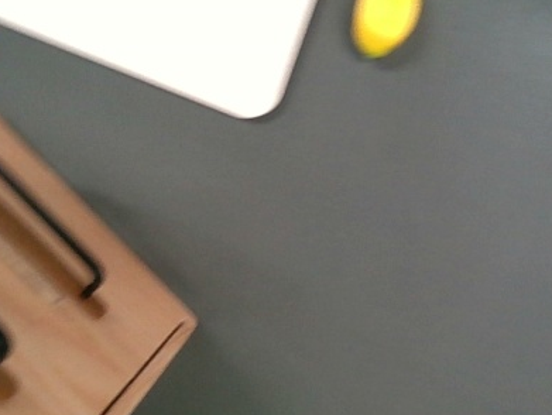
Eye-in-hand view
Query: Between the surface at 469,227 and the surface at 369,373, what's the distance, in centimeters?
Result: 21.2 centimeters
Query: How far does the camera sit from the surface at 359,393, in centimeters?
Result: 64.2 centimeters
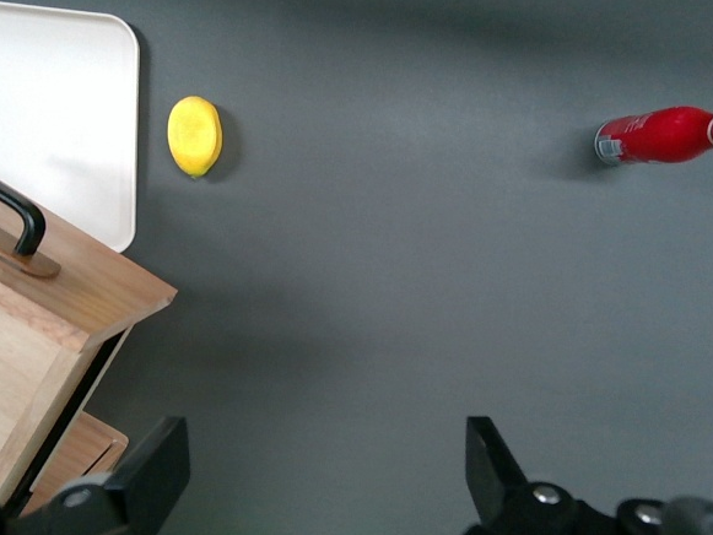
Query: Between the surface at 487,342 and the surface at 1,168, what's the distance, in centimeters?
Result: 62.2 centimeters
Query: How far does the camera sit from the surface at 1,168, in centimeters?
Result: 54.5 centimeters
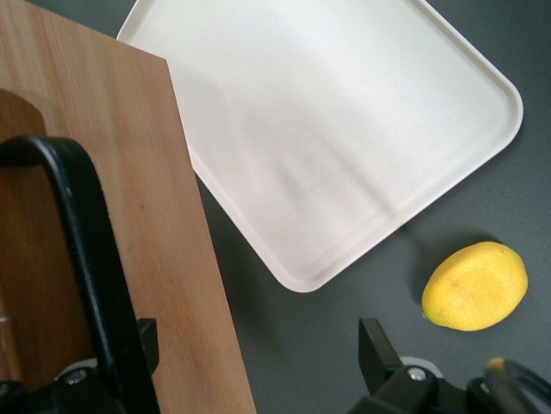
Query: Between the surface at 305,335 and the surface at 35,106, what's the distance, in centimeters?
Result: 32.1 centimeters
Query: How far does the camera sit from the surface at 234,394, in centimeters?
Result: 19.9 centimeters
